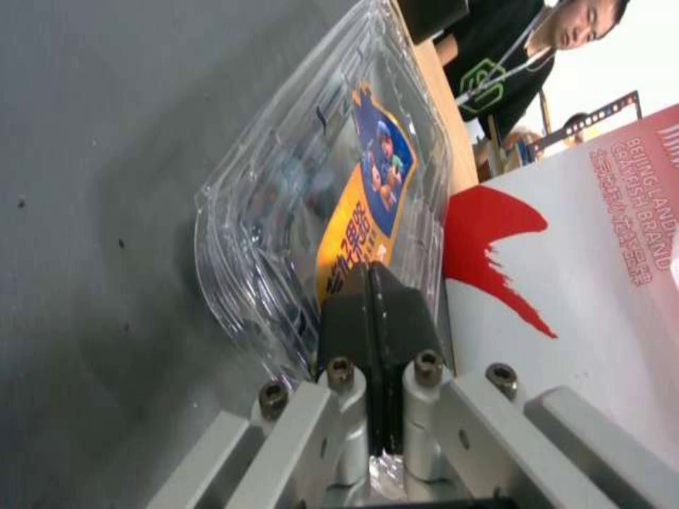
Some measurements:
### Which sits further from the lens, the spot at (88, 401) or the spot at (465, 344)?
The spot at (465, 344).

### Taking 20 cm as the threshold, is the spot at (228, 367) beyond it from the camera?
No.

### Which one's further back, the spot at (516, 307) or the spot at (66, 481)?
The spot at (516, 307).

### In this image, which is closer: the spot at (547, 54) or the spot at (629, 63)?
The spot at (547, 54).

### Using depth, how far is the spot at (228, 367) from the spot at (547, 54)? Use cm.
About 193.5 cm.

